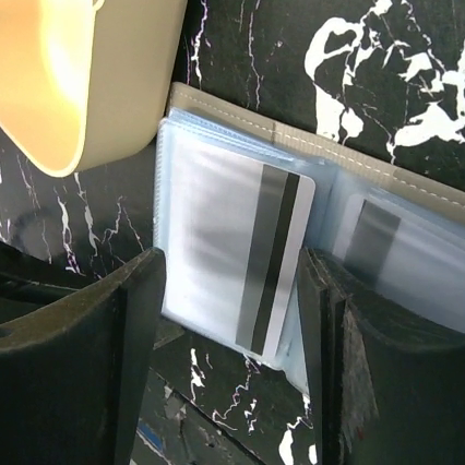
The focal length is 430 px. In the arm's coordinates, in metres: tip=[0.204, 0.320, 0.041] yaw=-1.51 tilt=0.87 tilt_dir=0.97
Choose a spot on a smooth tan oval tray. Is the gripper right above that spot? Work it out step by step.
Smooth tan oval tray: pixel (72, 23)
Going straight down, the gripper lands at: (252, 244)
Gap right in the picture ≈ -0.120 m
Gap up in the picture ≈ 0.075 m
Picture right, in the arm's axes = (cos(yaw), sin(yaw)) = (cos(-1.51), sin(-1.51)) = (0.061, -0.998)
Picture up, in the arm's axes = (-sin(yaw), cos(yaw)) = (0.998, 0.061)
Move = gap right × picture right + gap up × picture up = -0.120 × (0.061, -0.998) + 0.075 × (0.998, 0.061) = (0.068, 0.124) m
Target = tip + move = (0.204, 0.320) + (0.068, 0.124) = (0.272, 0.444) m
Length of the move = √(0.068² + 0.124²) = 0.141 m
Lined up (within 0.02 m)? 0.141 ≥ 0.02, so no
